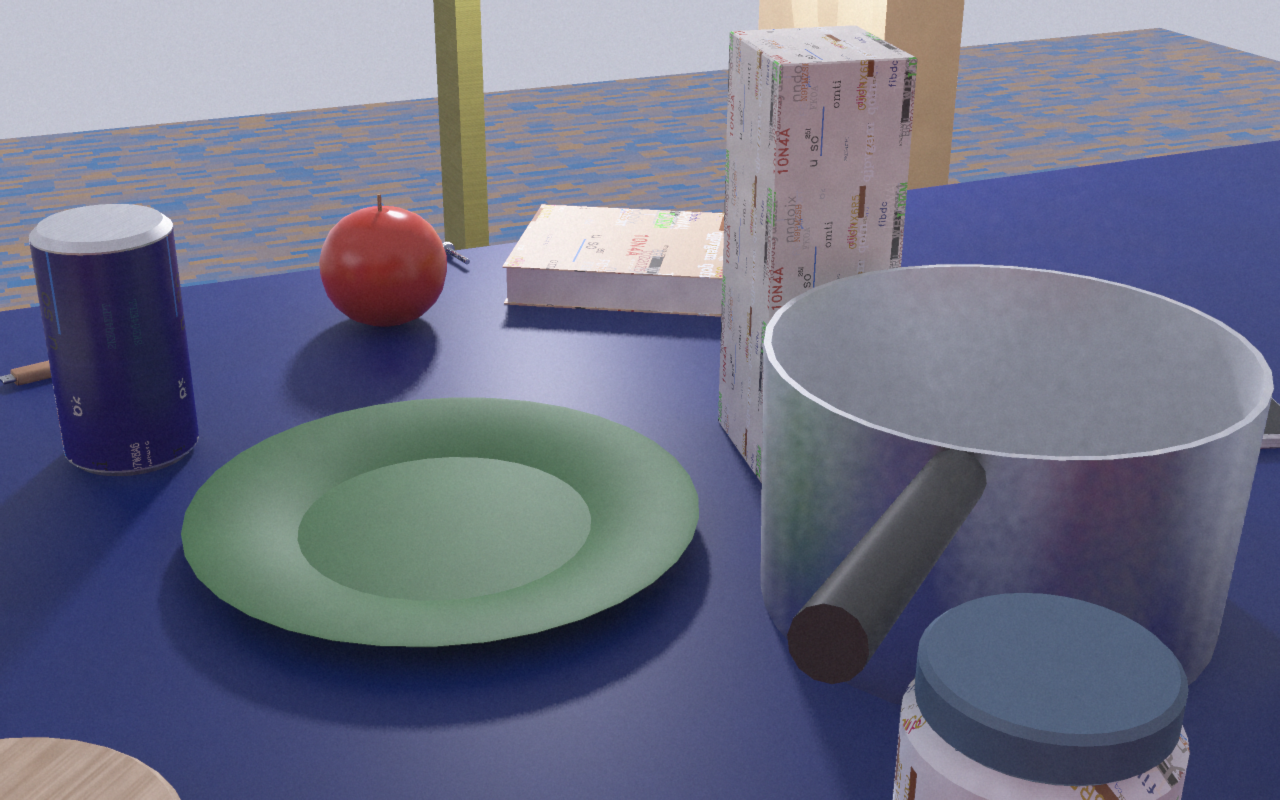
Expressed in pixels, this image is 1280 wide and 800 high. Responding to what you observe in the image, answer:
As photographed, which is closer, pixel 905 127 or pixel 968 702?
pixel 968 702

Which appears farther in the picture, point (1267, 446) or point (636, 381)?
point (636, 381)

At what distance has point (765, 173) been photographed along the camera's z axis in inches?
28.33

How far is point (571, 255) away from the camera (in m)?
1.000

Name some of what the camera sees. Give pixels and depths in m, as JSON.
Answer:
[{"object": "box", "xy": [805, 186], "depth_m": 0.713}, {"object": "can", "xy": [115, 337], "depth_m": 0.744}]

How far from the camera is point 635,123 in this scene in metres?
5.039

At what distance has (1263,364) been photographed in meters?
0.622

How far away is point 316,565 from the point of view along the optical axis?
2.274ft

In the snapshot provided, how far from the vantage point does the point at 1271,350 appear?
0.931 metres

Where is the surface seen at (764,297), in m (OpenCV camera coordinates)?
(0.059, -0.048, 0.739)

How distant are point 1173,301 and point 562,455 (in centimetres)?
29.7

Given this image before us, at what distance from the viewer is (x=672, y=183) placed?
444.6cm

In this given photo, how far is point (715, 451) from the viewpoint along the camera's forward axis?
2.645 ft

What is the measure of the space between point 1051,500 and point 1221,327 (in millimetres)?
159

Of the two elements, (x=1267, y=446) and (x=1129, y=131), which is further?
(x=1129, y=131)

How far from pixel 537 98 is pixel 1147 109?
2044 millimetres

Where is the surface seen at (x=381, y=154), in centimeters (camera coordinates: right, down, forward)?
(-77.3, -73.5, 469.7)

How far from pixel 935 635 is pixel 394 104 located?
5.035 meters
